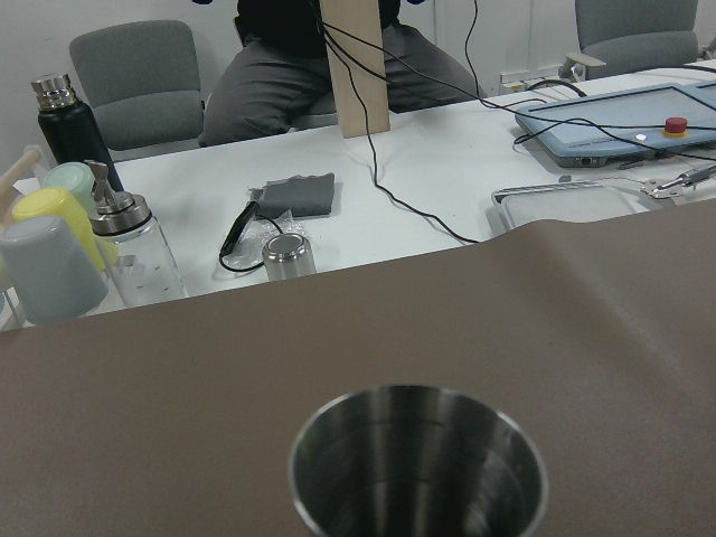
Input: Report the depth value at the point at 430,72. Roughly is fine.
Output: The depth is 118 centimetres.
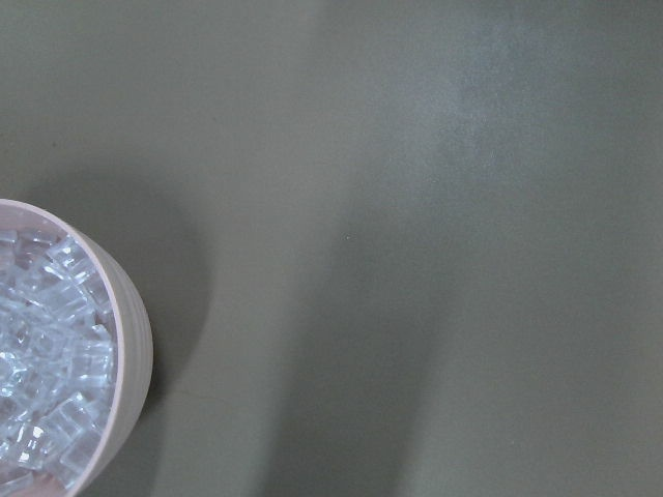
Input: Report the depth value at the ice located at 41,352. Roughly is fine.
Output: The depth is 31 centimetres.
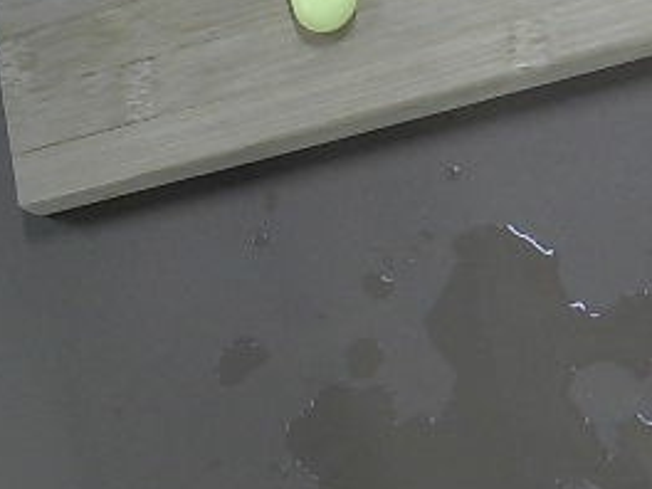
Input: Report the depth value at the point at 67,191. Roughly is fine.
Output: The depth is 41 centimetres.
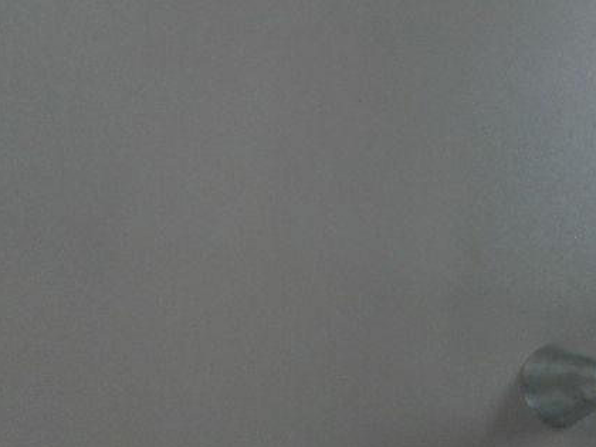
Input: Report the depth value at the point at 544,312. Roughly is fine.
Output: The depth is 34 centimetres.
